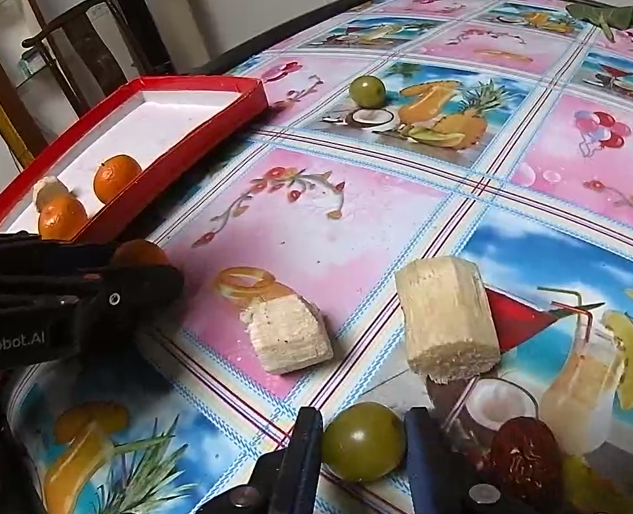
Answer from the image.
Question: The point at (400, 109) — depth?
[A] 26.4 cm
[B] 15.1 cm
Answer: [A] 26.4 cm

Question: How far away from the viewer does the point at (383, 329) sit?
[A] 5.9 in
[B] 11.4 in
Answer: [A] 5.9 in

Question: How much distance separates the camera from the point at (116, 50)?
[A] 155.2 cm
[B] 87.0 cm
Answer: [A] 155.2 cm

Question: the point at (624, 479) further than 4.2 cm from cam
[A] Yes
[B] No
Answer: [A] Yes

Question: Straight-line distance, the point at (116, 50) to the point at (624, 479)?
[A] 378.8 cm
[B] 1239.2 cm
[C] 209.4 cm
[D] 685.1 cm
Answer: [C] 209.4 cm

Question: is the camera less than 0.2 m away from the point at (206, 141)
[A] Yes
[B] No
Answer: [B] No

